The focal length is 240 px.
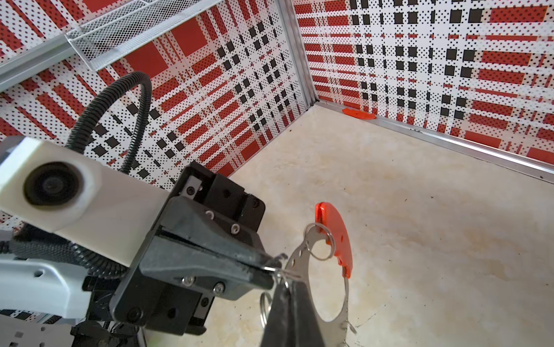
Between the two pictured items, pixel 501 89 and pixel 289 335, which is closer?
pixel 289 335

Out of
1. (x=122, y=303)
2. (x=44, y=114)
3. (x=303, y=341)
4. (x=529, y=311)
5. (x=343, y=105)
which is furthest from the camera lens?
(x=343, y=105)

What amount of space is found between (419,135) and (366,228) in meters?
0.293

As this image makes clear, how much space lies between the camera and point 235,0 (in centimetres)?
61.2

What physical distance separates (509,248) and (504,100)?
0.267 m

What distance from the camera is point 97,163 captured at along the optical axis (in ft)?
0.431

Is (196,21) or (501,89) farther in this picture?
(196,21)

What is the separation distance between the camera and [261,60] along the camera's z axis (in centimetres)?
71.8

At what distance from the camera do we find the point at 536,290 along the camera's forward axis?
0.313 m

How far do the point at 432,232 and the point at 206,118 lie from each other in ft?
1.984

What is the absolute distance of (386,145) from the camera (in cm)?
58.1

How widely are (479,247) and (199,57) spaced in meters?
0.702

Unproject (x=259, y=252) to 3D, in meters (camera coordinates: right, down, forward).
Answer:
(-0.008, 0.035, 0.115)

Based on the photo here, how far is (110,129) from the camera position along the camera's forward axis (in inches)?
22.35

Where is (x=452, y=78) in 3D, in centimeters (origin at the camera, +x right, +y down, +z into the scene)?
(37.6, -18.9, 47.9)

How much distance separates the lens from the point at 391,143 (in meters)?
0.577

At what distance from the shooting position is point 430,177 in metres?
0.483

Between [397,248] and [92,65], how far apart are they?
632 millimetres

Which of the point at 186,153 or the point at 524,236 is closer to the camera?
the point at 524,236

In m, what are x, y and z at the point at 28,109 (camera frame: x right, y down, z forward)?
(-0.475, -0.116, 0.482)

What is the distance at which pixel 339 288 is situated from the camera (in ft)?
1.347

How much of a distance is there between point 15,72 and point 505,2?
32.47 inches

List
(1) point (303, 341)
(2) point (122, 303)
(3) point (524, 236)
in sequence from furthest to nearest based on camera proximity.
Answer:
(3) point (524, 236)
(2) point (122, 303)
(1) point (303, 341)
